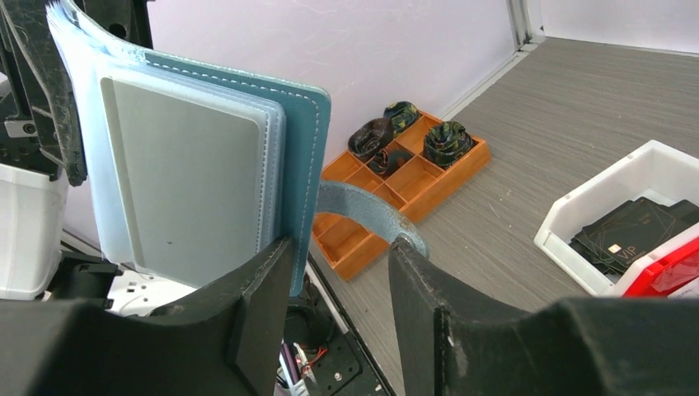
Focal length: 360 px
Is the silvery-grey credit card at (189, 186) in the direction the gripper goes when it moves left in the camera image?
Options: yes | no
yes

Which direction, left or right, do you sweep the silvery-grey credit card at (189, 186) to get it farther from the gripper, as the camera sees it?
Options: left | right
left

